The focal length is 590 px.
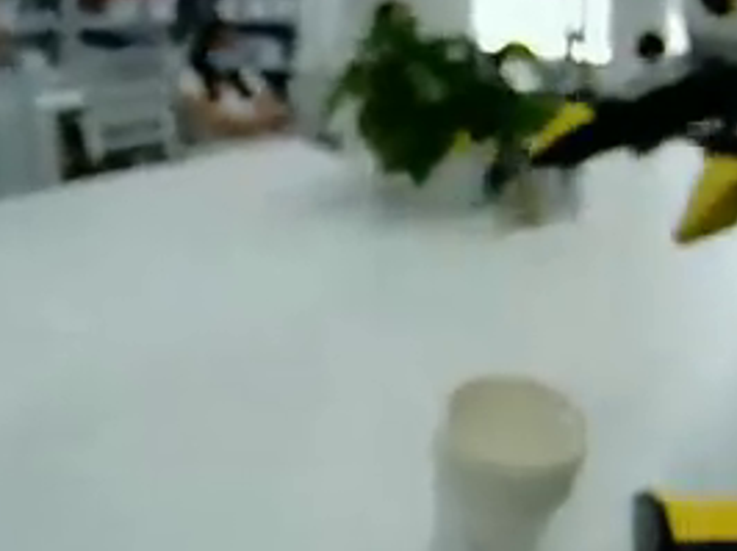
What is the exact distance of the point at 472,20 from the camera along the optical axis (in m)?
5.700

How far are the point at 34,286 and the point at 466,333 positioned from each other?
503 millimetres

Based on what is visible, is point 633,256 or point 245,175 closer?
point 633,256

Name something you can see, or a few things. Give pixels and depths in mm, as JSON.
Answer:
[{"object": "green potted plant", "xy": [430, 98], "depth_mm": 787}, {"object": "white table", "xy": [112, 375], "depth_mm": 474}]

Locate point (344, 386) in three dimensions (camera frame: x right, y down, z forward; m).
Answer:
(-0.018, 0.092, 0.485)

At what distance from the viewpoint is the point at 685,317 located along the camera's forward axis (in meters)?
0.612

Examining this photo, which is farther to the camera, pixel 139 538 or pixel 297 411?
pixel 297 411

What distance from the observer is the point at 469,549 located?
0.867 feet

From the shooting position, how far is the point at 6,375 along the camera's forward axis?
453 mm

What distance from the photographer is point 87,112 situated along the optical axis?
103.51 inches

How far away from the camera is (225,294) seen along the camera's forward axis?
63.5cm

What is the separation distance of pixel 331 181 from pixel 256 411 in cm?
71.5

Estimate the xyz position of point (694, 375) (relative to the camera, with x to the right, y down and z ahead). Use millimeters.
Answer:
(314, 96, 498)

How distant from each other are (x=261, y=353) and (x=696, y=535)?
0.468 metres

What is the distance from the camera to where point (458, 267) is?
0.731 m

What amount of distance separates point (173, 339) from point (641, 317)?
497mm

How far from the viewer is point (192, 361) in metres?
0.506

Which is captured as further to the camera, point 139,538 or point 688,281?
point 688,281
